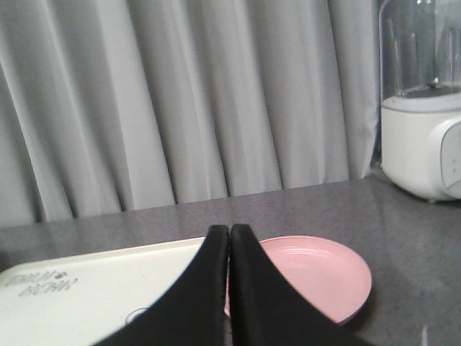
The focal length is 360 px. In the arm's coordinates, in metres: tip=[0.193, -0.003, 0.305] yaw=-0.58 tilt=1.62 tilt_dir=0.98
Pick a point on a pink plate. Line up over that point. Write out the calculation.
Pink plate: at (317, 277)
Going straight down, the gripper lands: below the picture
Offset right in the picture ~ 0.074 m
Offset up in the picture ~ 0.305 m
Picture right, in the arm's axes = (cos(yaw), sin(yaw)) = (cos(-0.58), sin(-0.58)) = (0.836, -0.548)
Picture up, in the arm's axes = (-sin(yaw), cos(yaw)) = (0.548, 0.836)
Move = offset right * picture right + offset up * picture up = 0.074 * (0.836, -0.548) + 0.305 * (0.548, 0.836) = (0.229, 0.214) m
Goal = tip + move = (0.193, -0.003) + (0.229, 0.214) = (0.422, 0.211) m
Length of the move = sqrt(0.229**2 + 0.214**2) = 0.313 m
Lined up before the move (within 0.02 m)? 0.313 >= 0.02, so no
